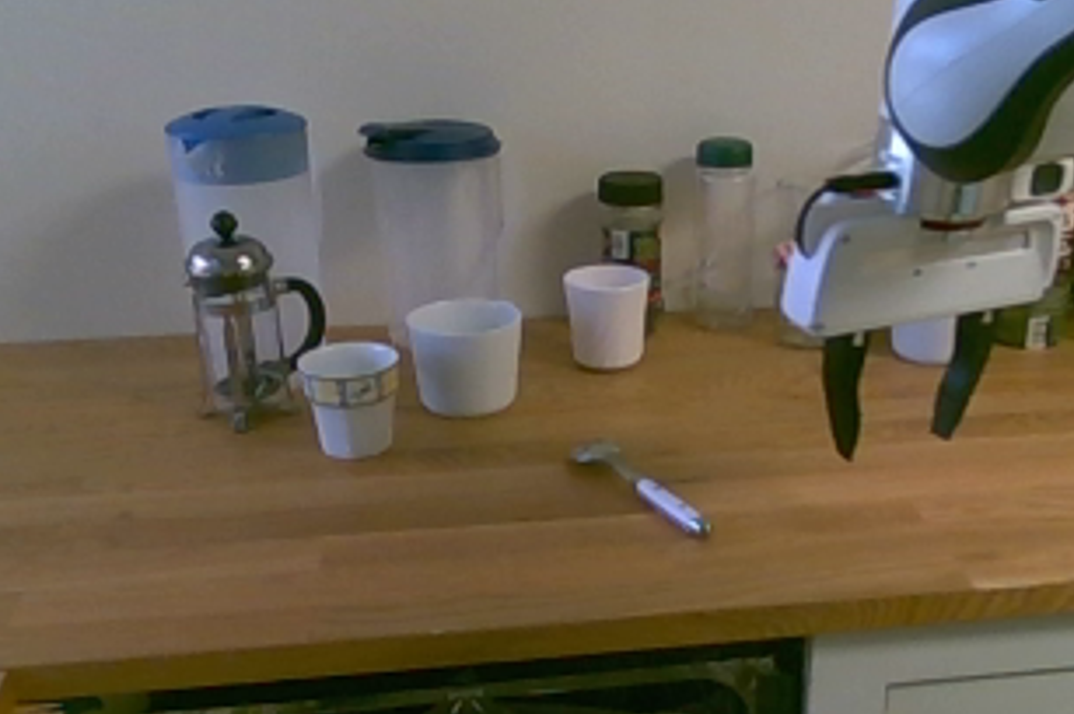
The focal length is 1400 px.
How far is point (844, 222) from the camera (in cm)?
83.4
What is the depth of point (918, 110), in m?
0.71
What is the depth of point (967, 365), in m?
0.95
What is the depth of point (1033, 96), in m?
0.67
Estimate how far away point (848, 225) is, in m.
0.83
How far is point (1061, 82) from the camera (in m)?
0.67
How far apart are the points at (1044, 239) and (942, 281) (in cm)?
8.1
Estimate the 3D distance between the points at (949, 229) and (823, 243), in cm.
8.4
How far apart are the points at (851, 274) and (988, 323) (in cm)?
13.5
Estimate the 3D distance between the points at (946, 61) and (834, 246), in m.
0.17
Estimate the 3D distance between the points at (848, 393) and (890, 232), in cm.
11.0
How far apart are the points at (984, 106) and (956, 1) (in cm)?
5.4
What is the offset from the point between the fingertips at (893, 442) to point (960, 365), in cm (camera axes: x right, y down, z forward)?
4.2, -5.2, -1.5
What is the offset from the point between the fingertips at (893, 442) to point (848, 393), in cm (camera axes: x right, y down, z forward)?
-3.9, -3.0, -5.6
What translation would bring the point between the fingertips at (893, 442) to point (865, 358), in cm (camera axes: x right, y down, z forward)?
-2.9, -5.2, -6.2
